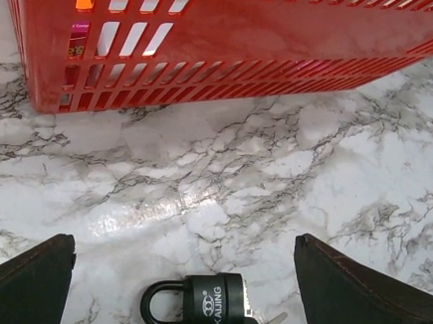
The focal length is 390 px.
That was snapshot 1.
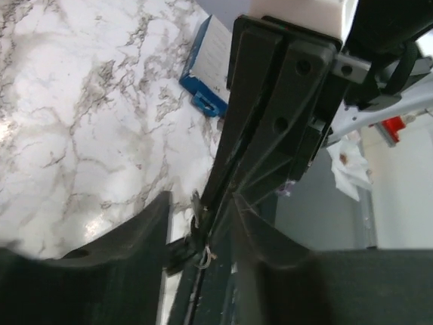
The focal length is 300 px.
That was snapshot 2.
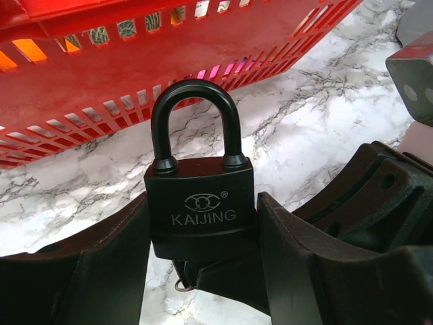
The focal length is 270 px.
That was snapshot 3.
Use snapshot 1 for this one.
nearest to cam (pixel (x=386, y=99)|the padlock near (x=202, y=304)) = padlock near (x=202, y=304)
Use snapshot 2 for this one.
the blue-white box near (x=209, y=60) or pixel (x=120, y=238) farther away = blue-white box near (x=209, y=60)
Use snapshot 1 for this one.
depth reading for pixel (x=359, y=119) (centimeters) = 51.1
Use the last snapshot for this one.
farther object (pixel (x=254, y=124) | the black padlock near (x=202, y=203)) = pixel (x=254, y=124)
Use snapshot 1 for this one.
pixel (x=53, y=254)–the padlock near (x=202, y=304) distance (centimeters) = 21.2
